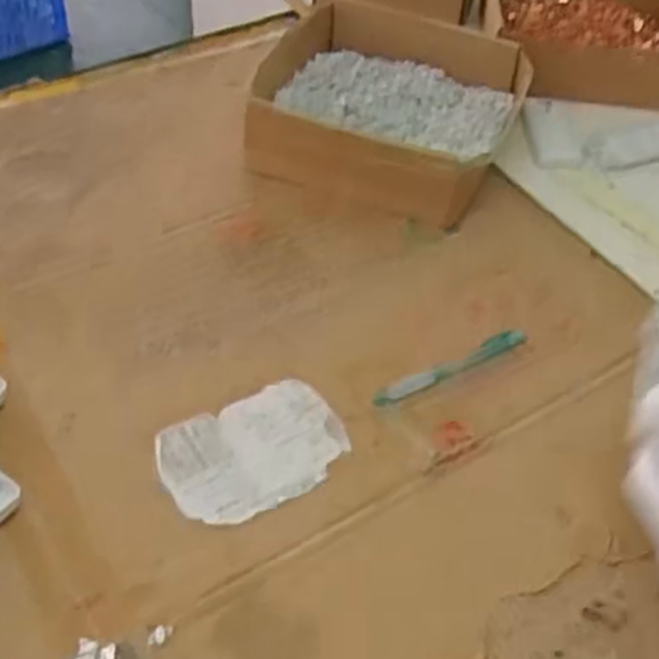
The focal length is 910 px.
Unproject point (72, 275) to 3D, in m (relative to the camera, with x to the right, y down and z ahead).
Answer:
(-0.189, -0.040, 0.681)

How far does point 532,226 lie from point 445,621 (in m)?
0.347

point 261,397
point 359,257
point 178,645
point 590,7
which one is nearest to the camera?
point 178,645

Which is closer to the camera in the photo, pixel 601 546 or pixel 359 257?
pixel 601 546

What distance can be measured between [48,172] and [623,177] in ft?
1.588

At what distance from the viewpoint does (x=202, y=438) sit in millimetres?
590

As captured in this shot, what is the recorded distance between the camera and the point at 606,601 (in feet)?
1.745

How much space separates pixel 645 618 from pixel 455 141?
0.416 metres

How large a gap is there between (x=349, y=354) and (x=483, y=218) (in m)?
0.185

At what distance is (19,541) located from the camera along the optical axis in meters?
0.532

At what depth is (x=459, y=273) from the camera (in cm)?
68.8

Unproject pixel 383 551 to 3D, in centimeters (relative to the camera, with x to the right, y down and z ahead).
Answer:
(3.1, 12.9, 53.6)

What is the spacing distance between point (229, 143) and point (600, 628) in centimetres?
50.0

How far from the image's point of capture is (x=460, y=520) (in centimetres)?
55.3

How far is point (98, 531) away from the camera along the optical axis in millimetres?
543

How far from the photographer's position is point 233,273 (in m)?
0.690

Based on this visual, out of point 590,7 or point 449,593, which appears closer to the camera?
point 449,593

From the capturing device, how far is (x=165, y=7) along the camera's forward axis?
243.6cm

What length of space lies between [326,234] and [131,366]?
20.2 cm

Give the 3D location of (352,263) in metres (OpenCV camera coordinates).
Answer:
(0.017, -0.051, 0.695)

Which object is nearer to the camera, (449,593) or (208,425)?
(449,593)

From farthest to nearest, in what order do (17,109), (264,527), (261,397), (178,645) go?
(17,109), (261,397), (264,527), (178,645)

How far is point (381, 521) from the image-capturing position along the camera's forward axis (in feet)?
1.807
